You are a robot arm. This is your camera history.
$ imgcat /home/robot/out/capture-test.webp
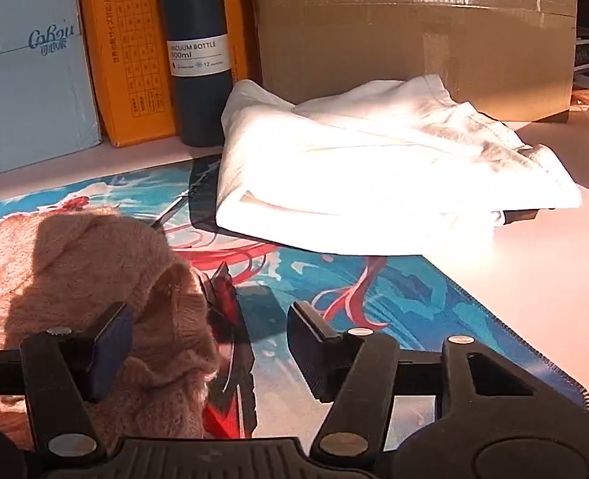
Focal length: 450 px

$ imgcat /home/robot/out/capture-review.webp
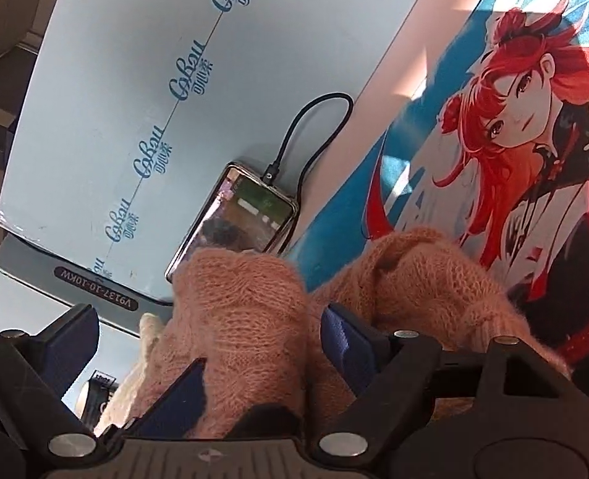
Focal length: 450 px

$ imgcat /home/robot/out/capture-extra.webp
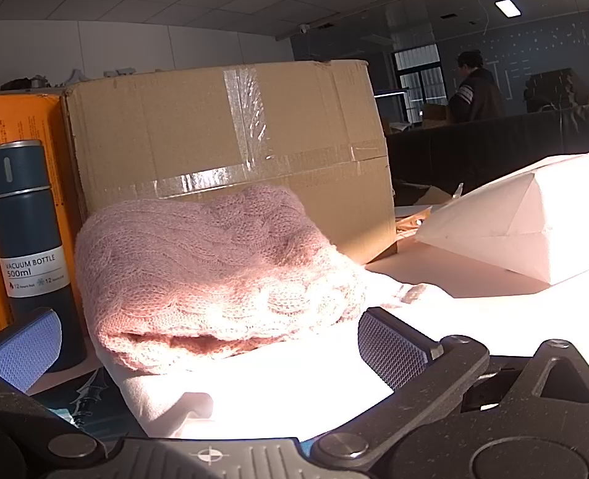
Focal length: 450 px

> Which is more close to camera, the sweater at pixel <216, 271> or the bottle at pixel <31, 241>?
The sweater.
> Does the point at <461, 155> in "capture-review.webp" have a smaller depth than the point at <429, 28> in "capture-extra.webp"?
Yes.
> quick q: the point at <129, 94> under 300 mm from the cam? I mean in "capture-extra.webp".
No.
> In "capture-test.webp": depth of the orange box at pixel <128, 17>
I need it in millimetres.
434 mm.
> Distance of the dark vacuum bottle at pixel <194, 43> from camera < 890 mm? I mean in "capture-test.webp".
Yes.
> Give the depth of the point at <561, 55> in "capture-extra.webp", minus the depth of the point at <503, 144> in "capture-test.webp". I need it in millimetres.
5390 mm.
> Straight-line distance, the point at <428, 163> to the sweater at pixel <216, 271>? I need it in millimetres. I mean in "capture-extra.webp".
1616 mm.
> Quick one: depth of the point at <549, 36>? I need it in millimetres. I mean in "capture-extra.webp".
5724 mm.
